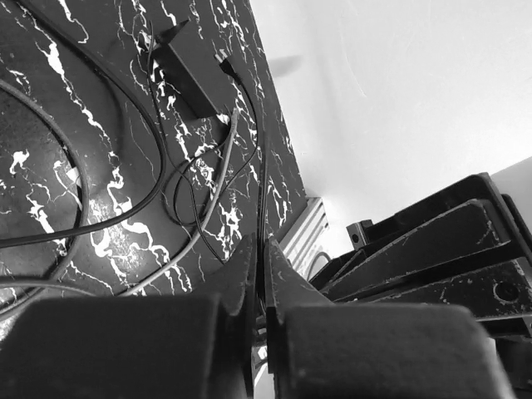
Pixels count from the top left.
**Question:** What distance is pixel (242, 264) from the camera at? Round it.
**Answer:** 10 cm

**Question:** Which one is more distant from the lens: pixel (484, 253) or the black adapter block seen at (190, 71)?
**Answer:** The black adapter block seen at (190, 71)

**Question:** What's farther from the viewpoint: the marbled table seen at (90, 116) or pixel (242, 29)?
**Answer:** Pixel (242, 29)

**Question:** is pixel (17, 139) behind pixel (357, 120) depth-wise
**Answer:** No

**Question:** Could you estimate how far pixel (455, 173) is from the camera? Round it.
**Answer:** 61 cm

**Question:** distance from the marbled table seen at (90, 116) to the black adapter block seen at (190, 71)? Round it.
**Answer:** 13 cm

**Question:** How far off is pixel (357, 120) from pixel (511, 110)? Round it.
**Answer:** 25 cm

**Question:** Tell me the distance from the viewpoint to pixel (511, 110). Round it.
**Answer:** 52 cm

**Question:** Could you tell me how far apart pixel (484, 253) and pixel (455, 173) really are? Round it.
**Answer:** 56 cm

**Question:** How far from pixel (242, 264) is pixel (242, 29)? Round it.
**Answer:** 54 cm

